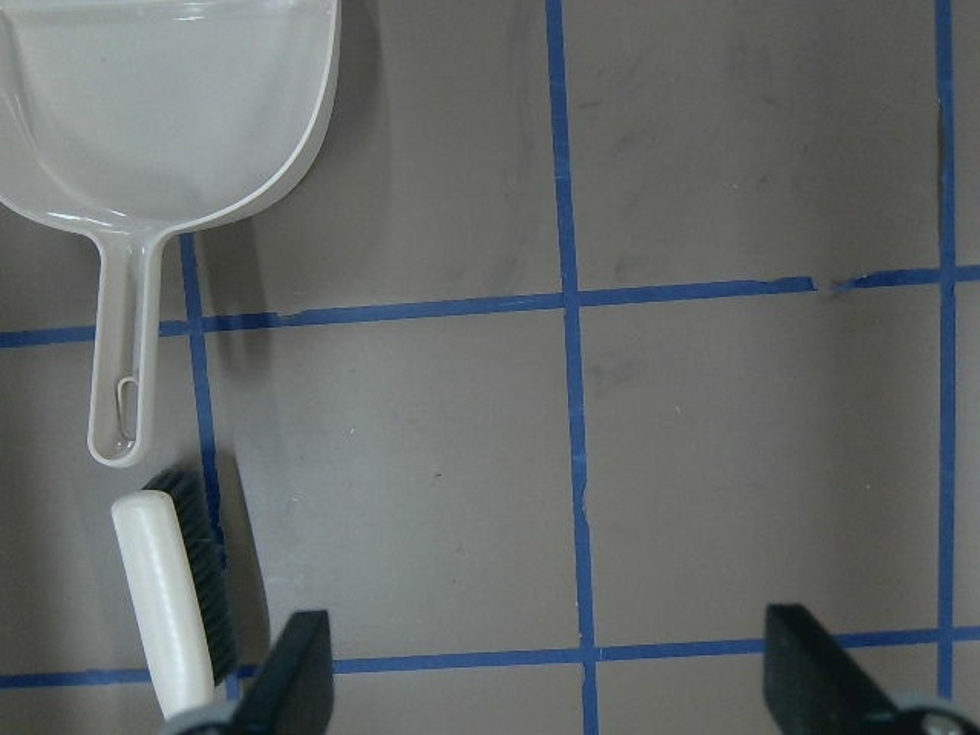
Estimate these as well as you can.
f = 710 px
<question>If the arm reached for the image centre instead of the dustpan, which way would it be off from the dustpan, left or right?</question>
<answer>right</answer>
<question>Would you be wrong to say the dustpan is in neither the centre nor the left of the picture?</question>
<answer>yes</answer>
